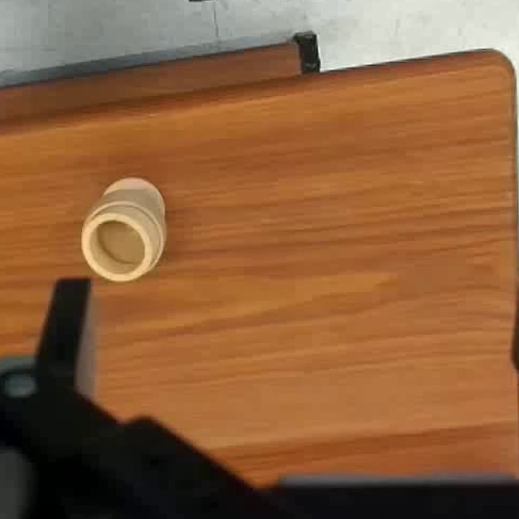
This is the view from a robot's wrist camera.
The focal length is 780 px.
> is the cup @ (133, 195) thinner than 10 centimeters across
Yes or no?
yes
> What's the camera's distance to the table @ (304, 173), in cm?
47.1 centimeters
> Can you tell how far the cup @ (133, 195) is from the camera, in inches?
17.4 inches
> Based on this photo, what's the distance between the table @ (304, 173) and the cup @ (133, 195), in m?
0.106 meters
